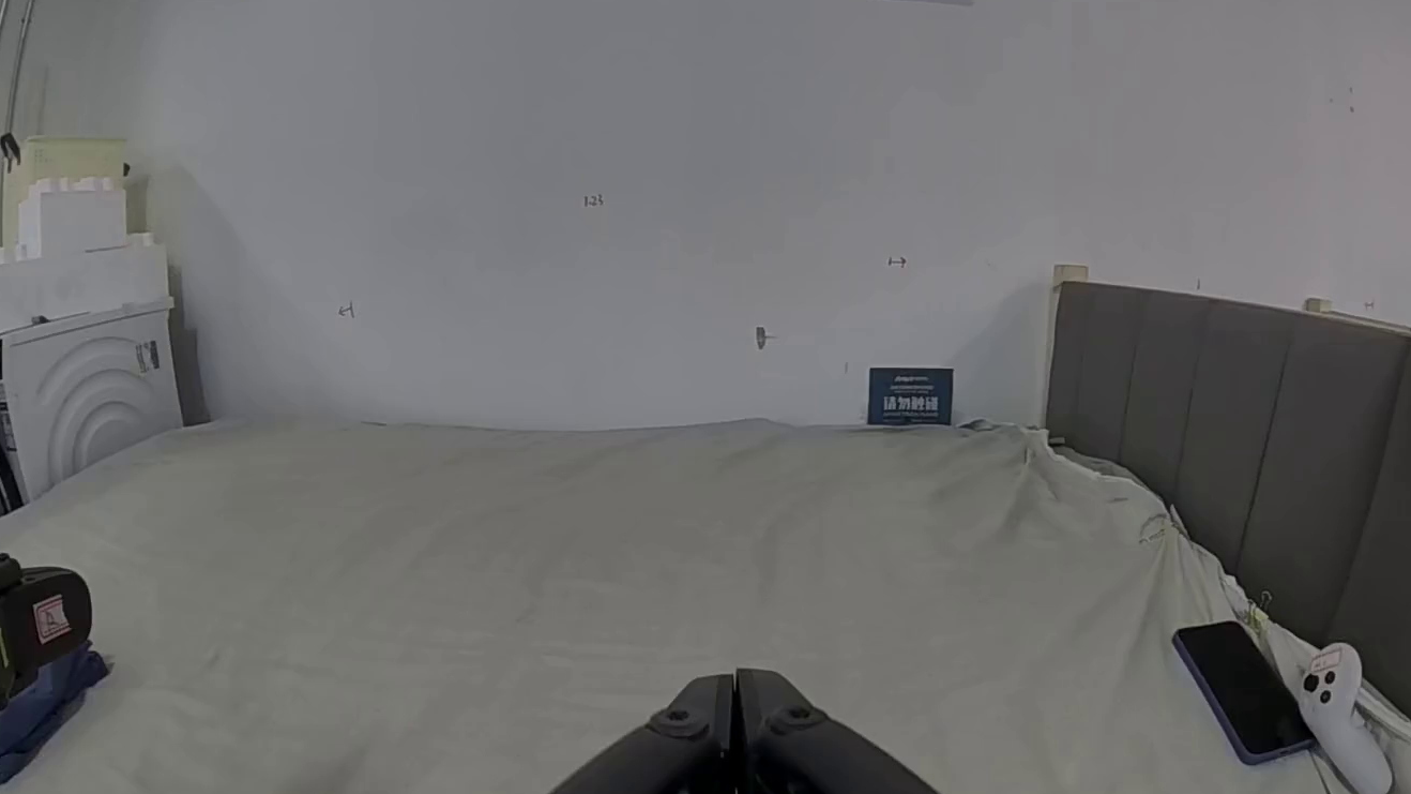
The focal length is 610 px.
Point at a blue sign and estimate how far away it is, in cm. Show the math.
Position in the image: (899, 393)
Endpoints: (869, 396), (951, 396)
Apparent size = 951 - 869 = 82 px
Physical size ≈ 17.3 cm
Depth = focal length * physical size / apparent size = 610 * 17.3 / 82 = 128.7 cm
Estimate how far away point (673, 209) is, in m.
1.15
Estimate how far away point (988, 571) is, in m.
0.60
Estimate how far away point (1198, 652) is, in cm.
41.4
